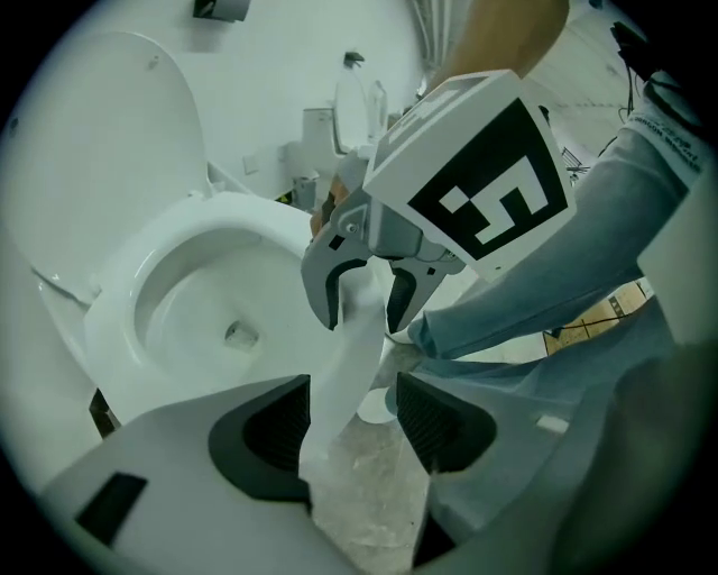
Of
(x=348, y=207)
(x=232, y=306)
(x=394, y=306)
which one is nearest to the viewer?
(x=348, y=207)

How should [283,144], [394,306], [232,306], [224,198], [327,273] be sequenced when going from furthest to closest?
1. [283,144]
2. [232,306]
3. [224,198]
4. [394,306]
5. [327,273]

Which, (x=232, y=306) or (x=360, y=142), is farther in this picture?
(x=360, y=142)

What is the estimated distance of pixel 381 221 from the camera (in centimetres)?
10.3

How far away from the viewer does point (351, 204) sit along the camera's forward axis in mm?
108

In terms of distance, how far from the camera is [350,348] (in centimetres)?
17.6

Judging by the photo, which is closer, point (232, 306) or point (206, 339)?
point (206, 339)

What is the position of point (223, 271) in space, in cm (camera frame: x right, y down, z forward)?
(-28.2, -3.4, 29.7)

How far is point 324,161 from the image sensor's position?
747mm

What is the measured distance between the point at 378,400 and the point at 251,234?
0.545 m

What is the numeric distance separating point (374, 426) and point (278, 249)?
1.791 feet

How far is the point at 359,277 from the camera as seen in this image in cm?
18.4

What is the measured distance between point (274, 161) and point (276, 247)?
0.859m

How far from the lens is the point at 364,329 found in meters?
0.177

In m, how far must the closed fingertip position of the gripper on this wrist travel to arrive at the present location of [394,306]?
0.068

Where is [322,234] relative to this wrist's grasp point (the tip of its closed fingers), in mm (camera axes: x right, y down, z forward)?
(-36, -93, 12)

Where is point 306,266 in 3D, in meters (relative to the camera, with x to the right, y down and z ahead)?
(-0.043, -0.017, 0.134)

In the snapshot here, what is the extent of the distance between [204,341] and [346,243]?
0.397 m

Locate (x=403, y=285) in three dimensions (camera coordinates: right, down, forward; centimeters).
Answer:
(4.0, -0.1, 15.1)

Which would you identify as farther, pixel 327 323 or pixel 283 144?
pixel 283 144

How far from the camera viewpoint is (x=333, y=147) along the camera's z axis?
681 mm

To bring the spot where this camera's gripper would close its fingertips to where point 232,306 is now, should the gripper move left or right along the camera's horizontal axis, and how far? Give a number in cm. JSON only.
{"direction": "left", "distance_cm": 30.9}

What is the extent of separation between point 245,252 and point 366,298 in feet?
0.872

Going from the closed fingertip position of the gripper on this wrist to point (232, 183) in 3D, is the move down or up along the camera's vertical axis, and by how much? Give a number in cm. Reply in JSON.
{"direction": "up", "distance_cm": 27.4}

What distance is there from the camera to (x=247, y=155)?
58.6 centimetres

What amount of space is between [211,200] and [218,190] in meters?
0.038

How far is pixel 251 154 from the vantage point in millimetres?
604
